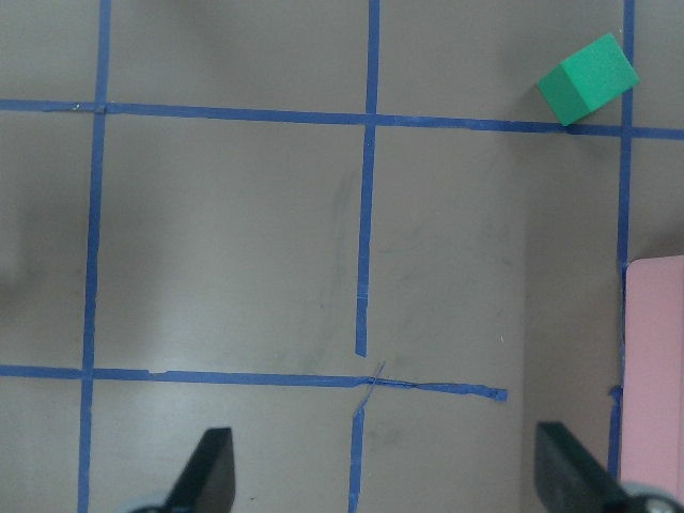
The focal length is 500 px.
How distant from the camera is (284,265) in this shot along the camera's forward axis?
0.45m

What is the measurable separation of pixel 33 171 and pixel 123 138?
8.5 cm

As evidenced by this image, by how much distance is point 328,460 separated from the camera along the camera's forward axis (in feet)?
1.47

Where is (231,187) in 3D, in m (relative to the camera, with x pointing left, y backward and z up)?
(0.100, -0.443, 0.063)

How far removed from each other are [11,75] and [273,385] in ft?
1.18

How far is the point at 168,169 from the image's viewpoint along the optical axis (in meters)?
0.44

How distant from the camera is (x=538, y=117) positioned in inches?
17.60

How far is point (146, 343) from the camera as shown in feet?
1.46

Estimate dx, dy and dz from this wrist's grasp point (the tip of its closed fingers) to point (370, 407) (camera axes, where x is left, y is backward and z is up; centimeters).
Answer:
(-1.2, -28.8, -7.7)

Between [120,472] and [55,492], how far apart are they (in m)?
0.06

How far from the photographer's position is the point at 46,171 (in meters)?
0.44

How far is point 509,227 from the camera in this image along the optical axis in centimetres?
44.8

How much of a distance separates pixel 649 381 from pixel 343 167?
1.030 feet

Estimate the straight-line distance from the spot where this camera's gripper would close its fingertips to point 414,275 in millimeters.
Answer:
294

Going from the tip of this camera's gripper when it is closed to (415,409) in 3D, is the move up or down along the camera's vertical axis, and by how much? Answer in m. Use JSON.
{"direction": "down", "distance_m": 0.079}

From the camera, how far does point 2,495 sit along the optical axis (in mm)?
443

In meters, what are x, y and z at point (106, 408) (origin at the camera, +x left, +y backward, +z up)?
(0.213, -0.444, -0.135)

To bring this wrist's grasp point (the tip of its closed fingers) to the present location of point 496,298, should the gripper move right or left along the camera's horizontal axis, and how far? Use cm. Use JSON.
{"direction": "right", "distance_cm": 12.6}

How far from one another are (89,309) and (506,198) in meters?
0.39

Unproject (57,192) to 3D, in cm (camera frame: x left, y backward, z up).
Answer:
(25.5, -44.0, 5.8)

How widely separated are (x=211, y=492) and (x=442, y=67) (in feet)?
1.36

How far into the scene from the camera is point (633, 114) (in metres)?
0.45
